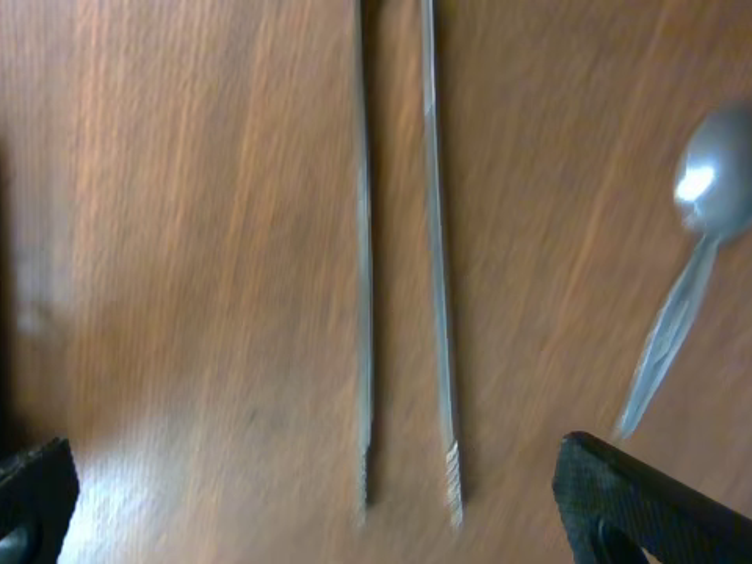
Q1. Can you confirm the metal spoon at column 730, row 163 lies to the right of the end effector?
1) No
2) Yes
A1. 2)

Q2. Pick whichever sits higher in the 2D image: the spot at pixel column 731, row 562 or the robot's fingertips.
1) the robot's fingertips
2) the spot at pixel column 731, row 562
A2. 1)

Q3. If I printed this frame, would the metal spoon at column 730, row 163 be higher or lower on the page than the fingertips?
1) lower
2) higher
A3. 2)

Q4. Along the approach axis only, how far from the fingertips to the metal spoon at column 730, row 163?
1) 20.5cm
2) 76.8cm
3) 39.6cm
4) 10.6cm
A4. 4)

